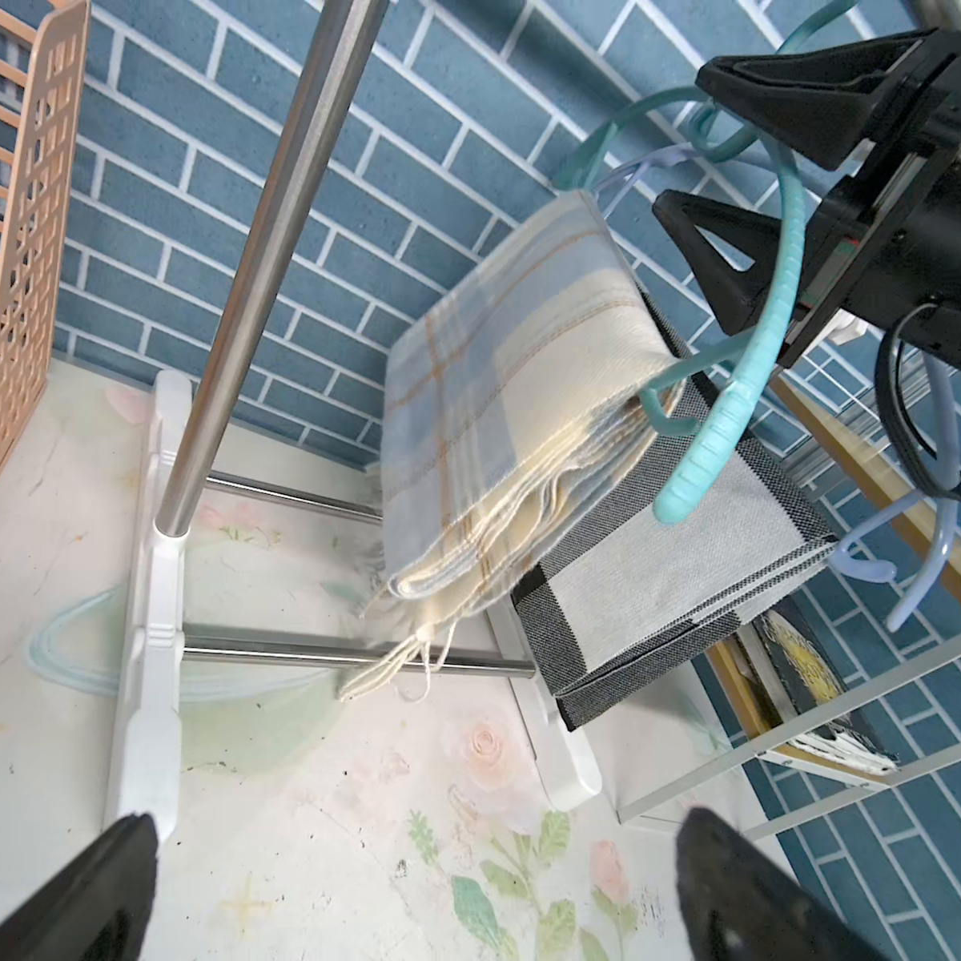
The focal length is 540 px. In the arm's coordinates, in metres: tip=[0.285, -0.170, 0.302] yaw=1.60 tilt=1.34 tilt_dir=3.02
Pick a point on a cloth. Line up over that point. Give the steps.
Cloth: at (519, 432)
Spot straight below the gripper: below the image
Error right in the image ≈ 0.100 m
Error up in the image ≈ 0.234 m
Image right, in the arm's axes = (cos(yaw), sin(yaw)) = (cos(1.60), sin(1.60)) = (-0.029, 1.000)
Image up, in the arm's axes = (-sin(yaw), cos(yaw)) = (-1.000, -0.029)
Move = error right × image right + error up × image up = 0.100 × (-0.029, 1.000) + 0.234 × (-1.000, -0.029) = (-0.237, 0.093) m
Target = tip + move = (0.285, -0.170) + (-0.237, 0.093) = (0.048, -0.077) m
Distance to move = √((-0.237)² + 0.093²) = 0.255 m
Lined up already (within 0.02 m)? 0.255 ≥ 0.02, so no
